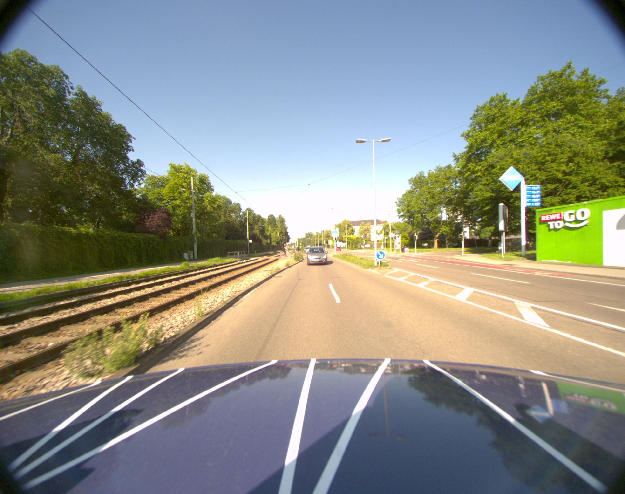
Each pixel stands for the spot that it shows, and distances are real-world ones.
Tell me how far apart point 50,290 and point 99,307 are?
3.51 meters

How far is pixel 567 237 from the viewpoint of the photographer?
554 inches

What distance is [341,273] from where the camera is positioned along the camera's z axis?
1295cm

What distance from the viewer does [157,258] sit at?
68.9 ft

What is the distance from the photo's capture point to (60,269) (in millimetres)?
12745

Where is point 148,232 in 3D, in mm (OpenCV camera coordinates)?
(-15769, -1591, 20894)

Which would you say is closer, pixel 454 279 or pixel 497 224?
pixel 454 279

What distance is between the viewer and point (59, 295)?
8.29m

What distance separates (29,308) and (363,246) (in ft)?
249

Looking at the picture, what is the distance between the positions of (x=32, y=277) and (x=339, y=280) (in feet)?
51.5

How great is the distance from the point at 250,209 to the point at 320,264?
40.3 meters

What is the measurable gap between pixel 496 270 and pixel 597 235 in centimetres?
546

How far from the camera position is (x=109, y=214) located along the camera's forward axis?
71.7ft

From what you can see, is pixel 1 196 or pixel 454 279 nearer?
pixel 454 279

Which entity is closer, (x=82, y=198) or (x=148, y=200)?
(x=82, y=198)

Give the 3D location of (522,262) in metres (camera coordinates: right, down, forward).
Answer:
(15.84, 0.98, 16.66)

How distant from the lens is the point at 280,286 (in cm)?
949

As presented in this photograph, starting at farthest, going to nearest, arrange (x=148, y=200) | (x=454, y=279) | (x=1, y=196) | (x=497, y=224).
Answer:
(x=497, y=224) > (x=148, y=200) > (x=1, y=196) > (x=454, y=279)

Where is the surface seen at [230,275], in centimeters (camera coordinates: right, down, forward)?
(-539, 168, 1427)

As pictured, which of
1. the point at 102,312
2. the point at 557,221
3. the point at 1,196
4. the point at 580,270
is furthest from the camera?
the point at 1,196

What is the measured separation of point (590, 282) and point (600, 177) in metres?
18.1

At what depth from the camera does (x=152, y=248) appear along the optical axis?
67.2 ft

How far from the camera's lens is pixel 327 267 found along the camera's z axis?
679 inches
